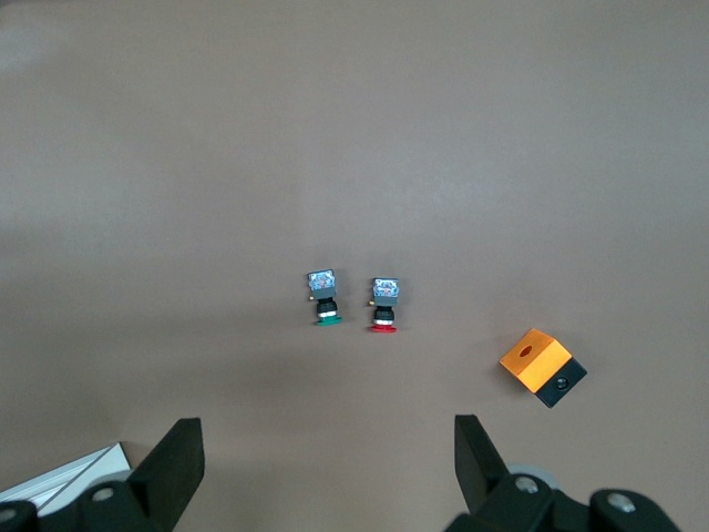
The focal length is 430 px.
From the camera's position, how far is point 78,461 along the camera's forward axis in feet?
2.12

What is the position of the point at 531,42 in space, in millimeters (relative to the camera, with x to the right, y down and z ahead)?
(249, -322, 607)

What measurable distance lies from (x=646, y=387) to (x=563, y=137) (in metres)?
0.40

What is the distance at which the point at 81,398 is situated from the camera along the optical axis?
64.8 cm

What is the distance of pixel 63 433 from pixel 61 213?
0.34m

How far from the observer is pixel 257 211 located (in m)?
0.63

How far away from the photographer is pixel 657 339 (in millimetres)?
644

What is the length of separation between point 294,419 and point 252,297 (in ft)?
0.65

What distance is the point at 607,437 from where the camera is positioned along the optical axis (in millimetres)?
657

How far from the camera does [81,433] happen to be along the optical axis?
65.3cm

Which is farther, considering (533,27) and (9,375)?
(9,375)

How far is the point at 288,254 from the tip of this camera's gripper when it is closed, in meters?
0.48

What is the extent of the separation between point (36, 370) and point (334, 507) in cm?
50.1

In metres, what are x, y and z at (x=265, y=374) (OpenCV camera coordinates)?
(-0.138, 0.160, 0.646)

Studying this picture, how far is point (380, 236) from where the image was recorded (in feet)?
2.07

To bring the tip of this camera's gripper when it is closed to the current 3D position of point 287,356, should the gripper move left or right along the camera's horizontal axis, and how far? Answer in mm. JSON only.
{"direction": "left", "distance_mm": 94}

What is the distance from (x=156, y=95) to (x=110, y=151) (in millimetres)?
106

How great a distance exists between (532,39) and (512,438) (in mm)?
591

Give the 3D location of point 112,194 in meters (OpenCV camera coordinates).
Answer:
(-0.359, -0.107, 0.624)

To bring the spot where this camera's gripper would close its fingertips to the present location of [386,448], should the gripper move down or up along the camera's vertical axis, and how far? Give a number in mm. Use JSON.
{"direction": "down", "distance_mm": 218}

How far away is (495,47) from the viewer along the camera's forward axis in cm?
60.8

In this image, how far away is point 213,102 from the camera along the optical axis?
0.61 m

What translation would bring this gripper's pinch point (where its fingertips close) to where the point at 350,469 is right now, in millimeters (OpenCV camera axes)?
(1, 252, 496)
